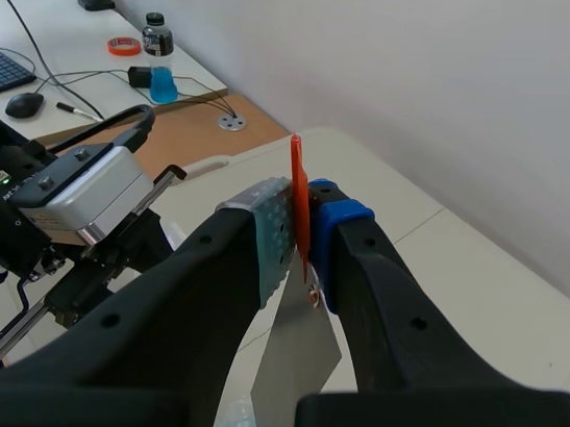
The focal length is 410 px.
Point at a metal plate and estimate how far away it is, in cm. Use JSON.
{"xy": [230, 124], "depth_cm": 107.9}
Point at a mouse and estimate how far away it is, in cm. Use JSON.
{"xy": [24, 104], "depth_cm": 94.3}
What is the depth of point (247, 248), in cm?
9.7
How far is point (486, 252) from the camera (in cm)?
58.0
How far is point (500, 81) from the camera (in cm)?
61.6
